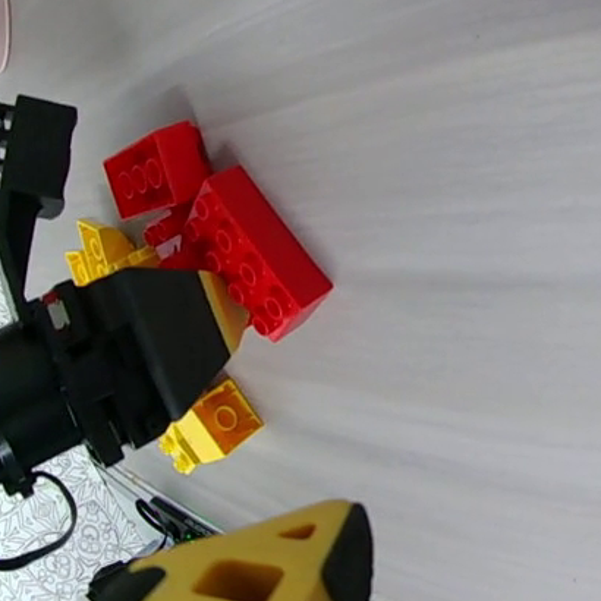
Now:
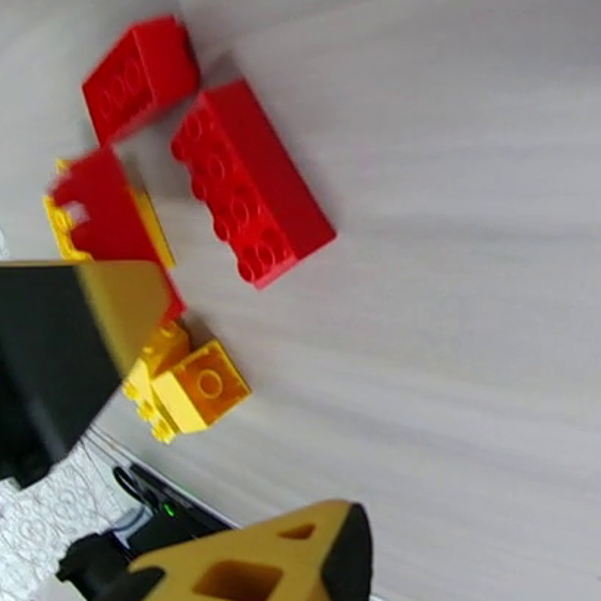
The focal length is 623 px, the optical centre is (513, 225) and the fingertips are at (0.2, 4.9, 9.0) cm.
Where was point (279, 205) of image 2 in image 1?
[280, 266]
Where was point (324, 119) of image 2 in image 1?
[311, 190]
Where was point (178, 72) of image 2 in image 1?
[192, 169]
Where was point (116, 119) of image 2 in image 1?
[137, 201]
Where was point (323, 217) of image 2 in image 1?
[320, 272]
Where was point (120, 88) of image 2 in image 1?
[141, 177]
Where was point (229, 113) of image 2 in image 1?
[230, 194]
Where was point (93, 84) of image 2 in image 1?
[114, 165]
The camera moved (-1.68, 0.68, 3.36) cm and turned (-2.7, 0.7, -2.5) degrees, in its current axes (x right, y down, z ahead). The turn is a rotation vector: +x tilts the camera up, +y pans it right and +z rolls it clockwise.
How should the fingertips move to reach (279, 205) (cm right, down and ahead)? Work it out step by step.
In image 1: (280, 266)
Lens distortion: too large to triangulate
Depth ≈ 18.5 cm
Right of the camera ≈ -7.3 cm
Down from the camera ≈ -0.6 cm
From the fingertips = (right, down, depth) - fingertips = (-7.3, -0.6, 18.5) - (0.2, 4.9, 9.0) = (-7.5, -5.5, 9.5) cm
Would closing now pinch that exact spot? no
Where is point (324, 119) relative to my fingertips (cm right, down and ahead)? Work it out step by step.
In image 1: (311, 190)
Lens distortion: too large to triangulate
Depth ≈ 18.0 cm
Right of the camera ≈ -5.7 cm
Down from the camera ≈ -3.2 cm
From the fingertips = (right, down, depth) - fingertips = (-5.7, -3.2, 18.0) - (0.2, 4.9, 9.0) = (-5.9, -8.1, 9.0) cm
Would closing now pinch that exact spot? no
